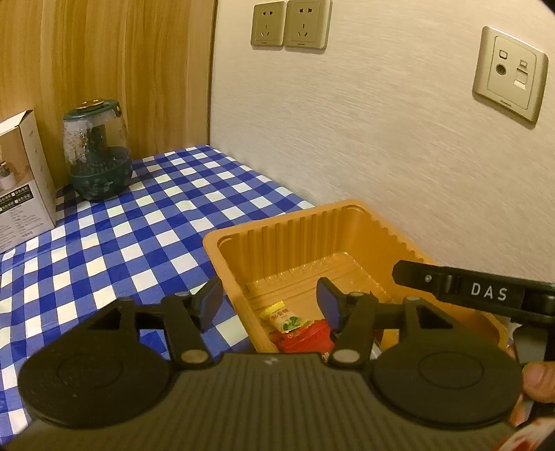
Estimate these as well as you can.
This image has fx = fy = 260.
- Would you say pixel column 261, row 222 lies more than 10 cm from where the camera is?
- yes
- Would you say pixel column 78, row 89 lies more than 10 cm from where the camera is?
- yes
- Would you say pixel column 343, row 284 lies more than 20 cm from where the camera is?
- yes
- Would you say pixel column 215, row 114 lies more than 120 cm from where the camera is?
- no
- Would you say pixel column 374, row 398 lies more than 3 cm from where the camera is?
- yes
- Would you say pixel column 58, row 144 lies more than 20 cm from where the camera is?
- yes
